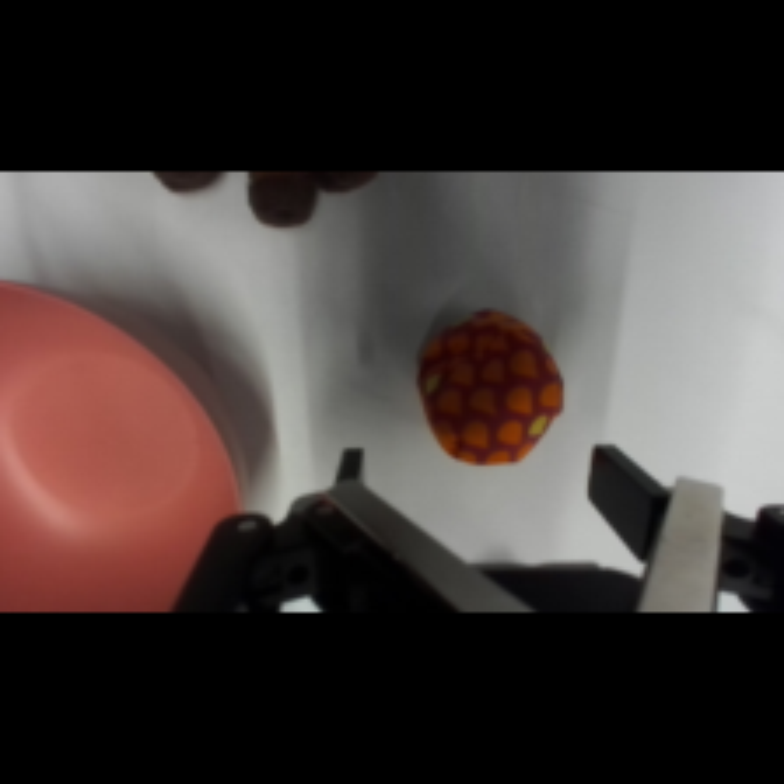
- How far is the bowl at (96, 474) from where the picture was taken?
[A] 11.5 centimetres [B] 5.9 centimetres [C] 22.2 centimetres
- [C] 22.2 centimetres
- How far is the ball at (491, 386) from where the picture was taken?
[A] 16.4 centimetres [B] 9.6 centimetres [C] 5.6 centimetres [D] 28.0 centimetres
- [A] 16.4 centimetres
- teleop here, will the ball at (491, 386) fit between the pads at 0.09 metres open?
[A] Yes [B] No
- [A] Yes
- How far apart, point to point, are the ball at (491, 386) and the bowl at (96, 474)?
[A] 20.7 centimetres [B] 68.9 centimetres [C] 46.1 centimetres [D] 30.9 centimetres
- [A] 20.7 centimetres
